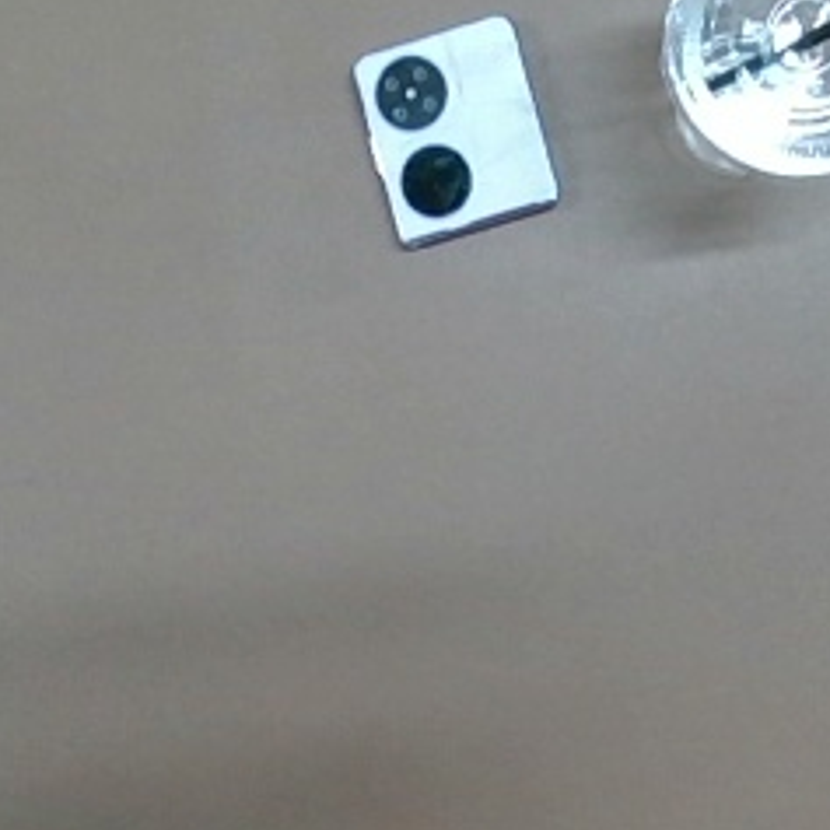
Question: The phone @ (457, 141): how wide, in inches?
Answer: 3.0

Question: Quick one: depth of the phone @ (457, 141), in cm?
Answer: 61.0

